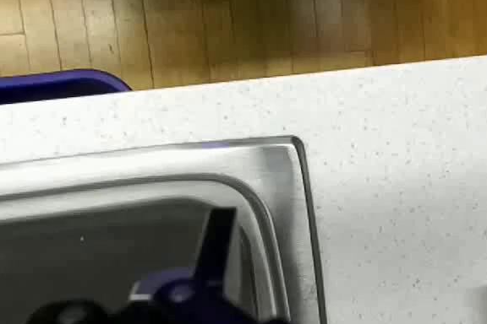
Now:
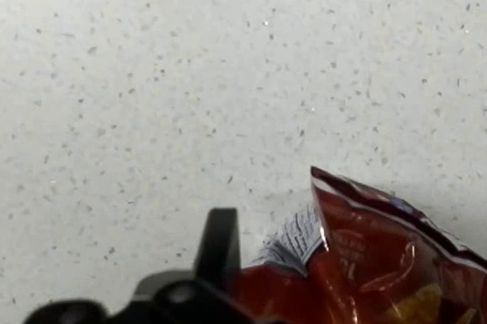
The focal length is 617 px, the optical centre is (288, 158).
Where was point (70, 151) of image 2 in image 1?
[394, 223]
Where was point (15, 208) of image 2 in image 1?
[362, 260]
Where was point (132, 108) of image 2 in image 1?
[430, 194]
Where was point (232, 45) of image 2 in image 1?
out of view
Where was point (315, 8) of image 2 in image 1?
out of view
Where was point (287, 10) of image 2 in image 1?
out of view
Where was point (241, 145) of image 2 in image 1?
out of view
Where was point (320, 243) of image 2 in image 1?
out of view
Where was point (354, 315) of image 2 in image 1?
out of view
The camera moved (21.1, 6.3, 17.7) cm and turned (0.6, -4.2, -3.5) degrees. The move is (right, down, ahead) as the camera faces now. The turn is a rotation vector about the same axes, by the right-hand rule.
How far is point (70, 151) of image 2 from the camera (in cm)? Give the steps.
Match in image 1: (394, 223)
Lens distortion: small
Corrected for the turn = (394, 223) rotated by (-0.6, 4.2, 3.5) degrees = (437, 238)
Disparity in x = 437 - 70 = 367 px
Pixels from centre = 437 - 288 = 149 px
Depth = (focal length * move right - pixels from centre * move ahead) / disparity = (617 * 21.1 - 149 * 17.7) / 367 = (13018.7 - 2637.3) / 367 = 10381.4 / 367 = 28.3 cm
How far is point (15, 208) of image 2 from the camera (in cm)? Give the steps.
Match in image 1: (362, 260)
Lens distortion: small
Corrected for the turn = (362, 260) rotated by (-0.6, 4.2, 3.5) degrees = (402, 274)
Disparity in x = 402 - 15 = 387 px
Pixels from centre = 402 - 288 = 114 px
Depth = (focal length * move right - pixels from centre * move ahead) / disparity = (617 * 21.1 - 114 * 17.7) / 387 = (13018.7 - 2017.8) / 387 = 11000.9 / 387 = 28.4 cm
